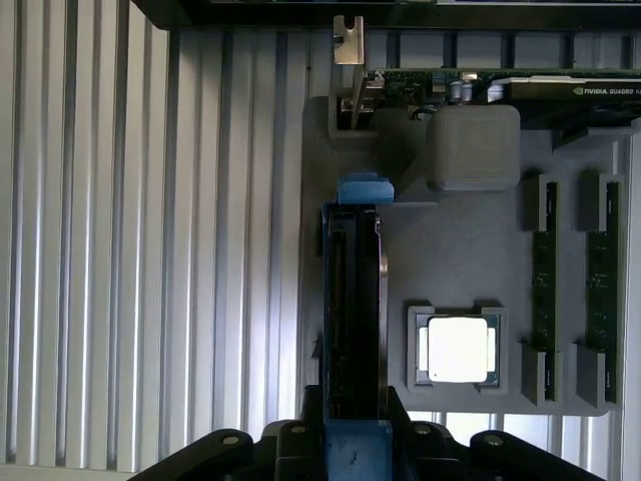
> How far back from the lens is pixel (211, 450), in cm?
It's about 9.3 centimeters away.
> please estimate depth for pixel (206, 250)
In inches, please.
About 11.3 inches.
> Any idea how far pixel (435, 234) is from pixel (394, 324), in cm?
About 6.7 centimeters apart.
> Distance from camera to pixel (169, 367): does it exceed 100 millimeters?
yes
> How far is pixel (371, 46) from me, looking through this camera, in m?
Around 0.278 meters.
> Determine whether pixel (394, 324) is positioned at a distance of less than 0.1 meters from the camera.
no
